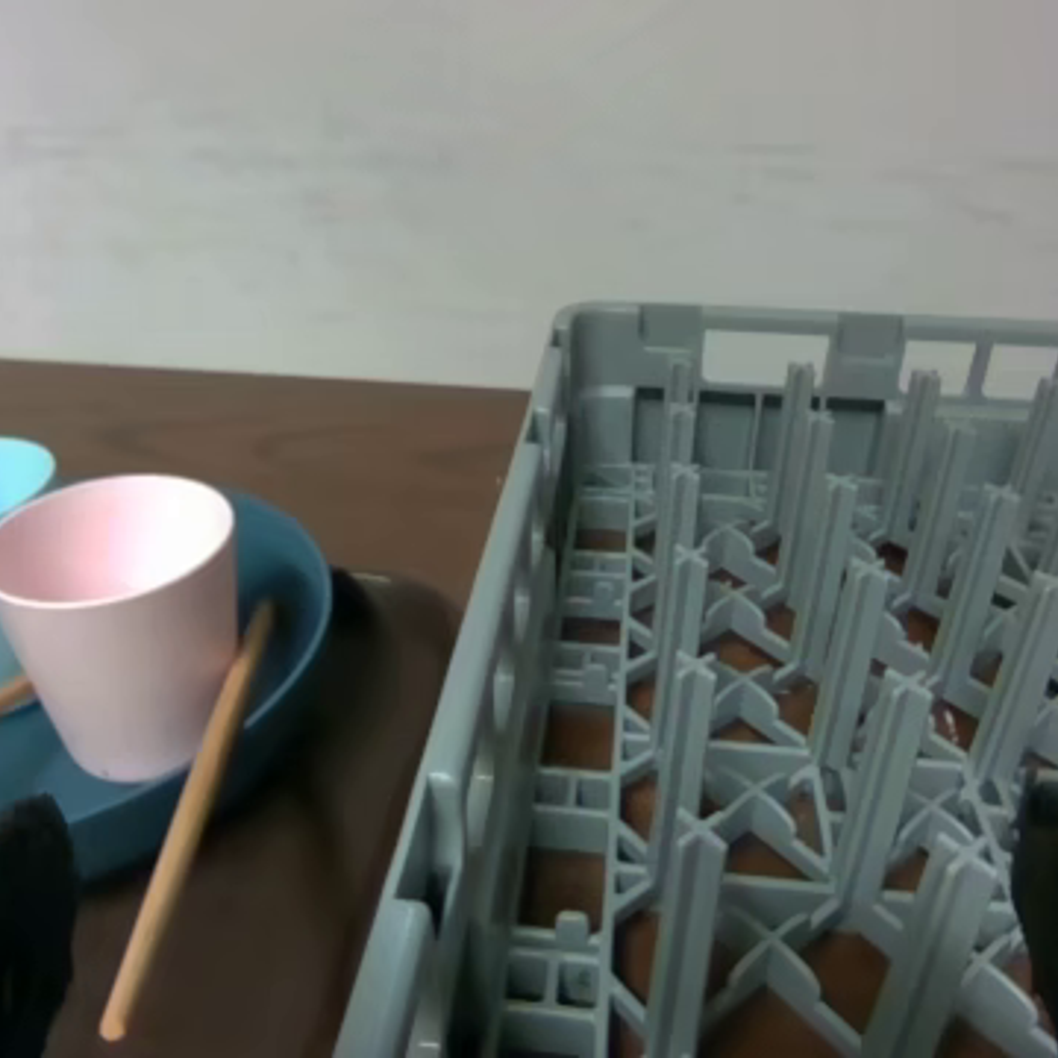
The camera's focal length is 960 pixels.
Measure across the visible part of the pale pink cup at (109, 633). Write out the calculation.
Physical size ≈ 6.8 cm
Edge pixels: (26, 675), (234, 571)
Apparent size = √((234 − 26)² + (675 − 571)²) = 233 px
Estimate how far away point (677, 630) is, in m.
0.298
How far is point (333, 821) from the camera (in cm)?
31.3
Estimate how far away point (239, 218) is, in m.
0.598
